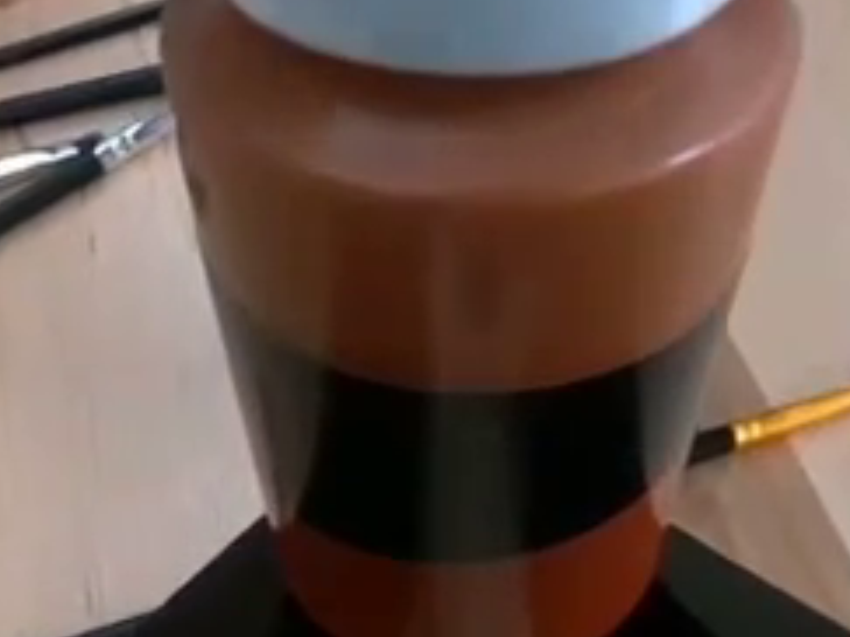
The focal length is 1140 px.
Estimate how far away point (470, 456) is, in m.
0.061
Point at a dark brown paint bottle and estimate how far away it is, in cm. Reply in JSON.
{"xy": [480, 82], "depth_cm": 5.1}
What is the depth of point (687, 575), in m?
0.086
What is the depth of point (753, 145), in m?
0.053
